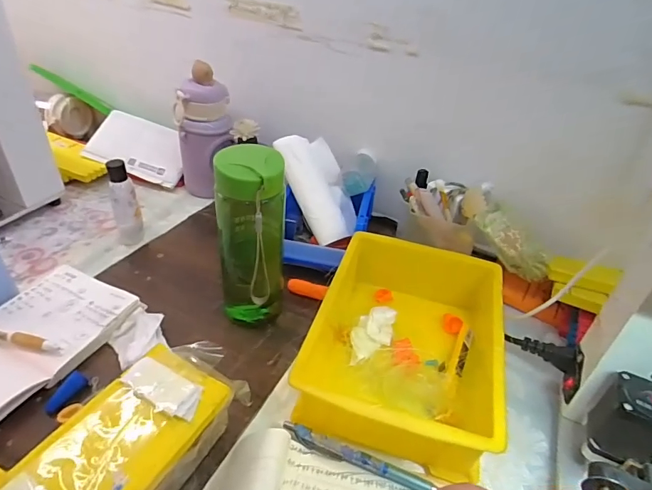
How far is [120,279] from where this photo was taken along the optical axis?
55.2 cm

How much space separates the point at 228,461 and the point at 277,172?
0.26 m

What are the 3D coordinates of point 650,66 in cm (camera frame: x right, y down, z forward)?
(32.9, -18.1, 43.9)

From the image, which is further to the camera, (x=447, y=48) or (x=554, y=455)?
(x=447, y=48)

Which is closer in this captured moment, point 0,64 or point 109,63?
point 0,64

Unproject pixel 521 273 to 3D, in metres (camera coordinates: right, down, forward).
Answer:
(0.249, 0.037, 0.552)

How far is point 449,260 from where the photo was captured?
0.52 metres

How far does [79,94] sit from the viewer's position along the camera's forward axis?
782 mm

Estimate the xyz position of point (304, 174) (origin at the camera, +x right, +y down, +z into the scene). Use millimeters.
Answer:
(-29, -95, 579)

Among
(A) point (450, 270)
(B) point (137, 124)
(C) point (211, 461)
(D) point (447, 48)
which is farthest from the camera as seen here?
(B) point (137, 124)

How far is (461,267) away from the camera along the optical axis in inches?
20.22

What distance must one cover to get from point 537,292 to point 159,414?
0.46 m

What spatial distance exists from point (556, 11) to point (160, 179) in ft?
2.04

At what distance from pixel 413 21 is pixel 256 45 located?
0.27 meters

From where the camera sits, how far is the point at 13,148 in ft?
1.93

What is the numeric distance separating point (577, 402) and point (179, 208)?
0.58 metres

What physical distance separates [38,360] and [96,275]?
5.70 inches

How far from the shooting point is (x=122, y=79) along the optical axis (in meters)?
0.81

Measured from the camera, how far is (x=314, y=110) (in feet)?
2.62

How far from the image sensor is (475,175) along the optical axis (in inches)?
24.19

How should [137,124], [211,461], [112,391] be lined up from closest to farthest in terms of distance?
[112,391] → [211,461] → [137,124]

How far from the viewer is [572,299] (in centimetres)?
48.3

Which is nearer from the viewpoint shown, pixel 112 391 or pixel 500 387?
pixel 112 391
